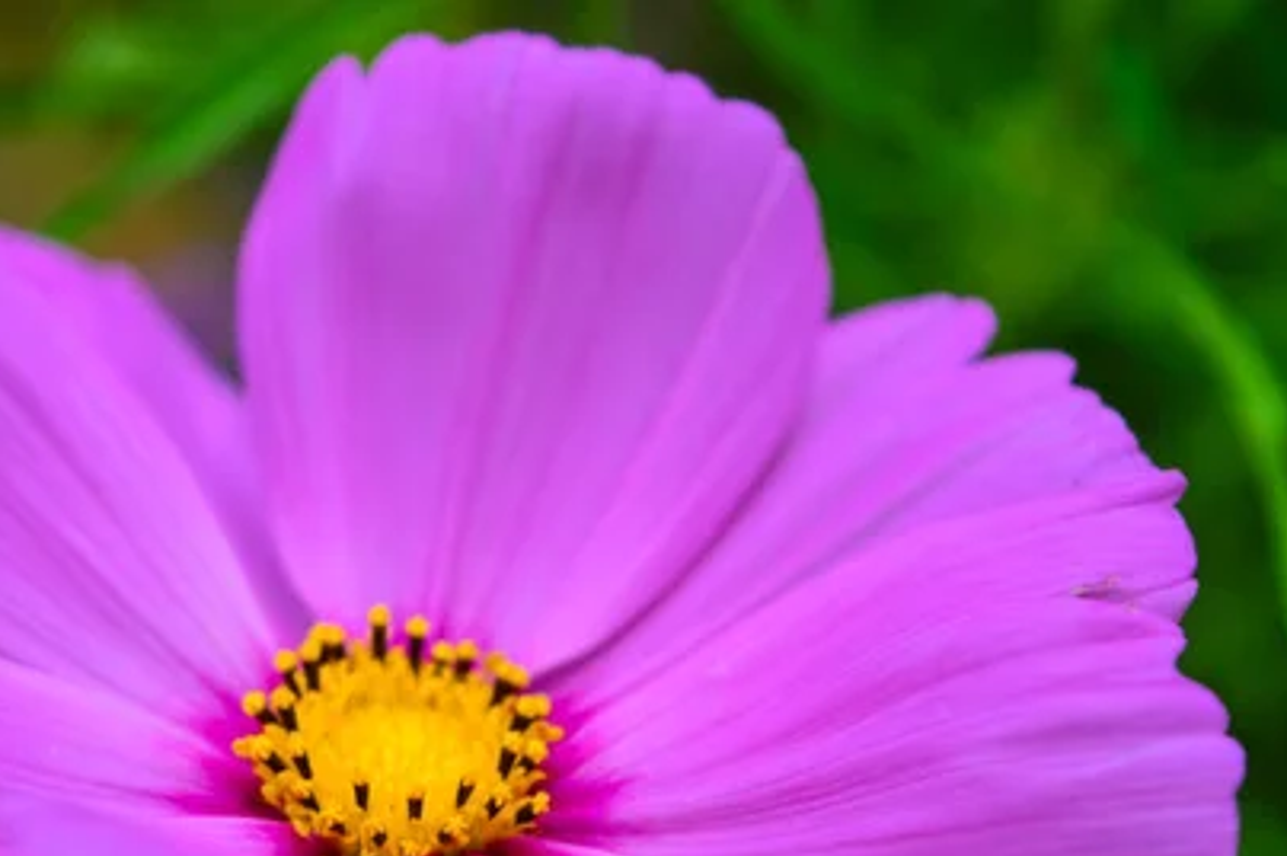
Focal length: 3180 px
- the yellow disc floret z distance from camera (centimetres): 14.5
